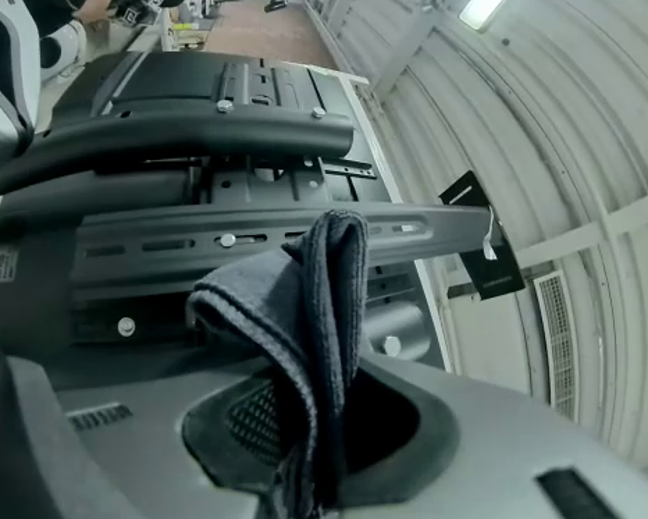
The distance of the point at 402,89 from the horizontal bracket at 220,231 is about 2.519 m.
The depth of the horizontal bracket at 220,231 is 0.169 m.
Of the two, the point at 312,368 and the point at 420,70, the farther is the point at 420,70.
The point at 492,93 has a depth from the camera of 0.983 m.
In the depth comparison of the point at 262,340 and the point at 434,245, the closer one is the point at 262,340.
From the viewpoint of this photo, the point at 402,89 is 1.745 m away.
